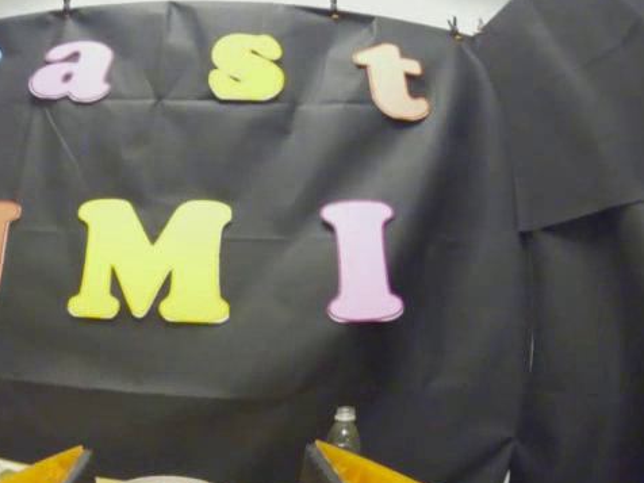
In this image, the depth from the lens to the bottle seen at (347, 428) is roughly 60 centimeters.
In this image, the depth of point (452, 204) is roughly 105 centimeters.
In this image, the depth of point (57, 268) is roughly 82 centimeters.
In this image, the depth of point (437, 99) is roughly 115 centimeters.
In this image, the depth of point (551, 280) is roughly 92 centimeters.
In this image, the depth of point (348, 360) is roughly 89 centimeters.
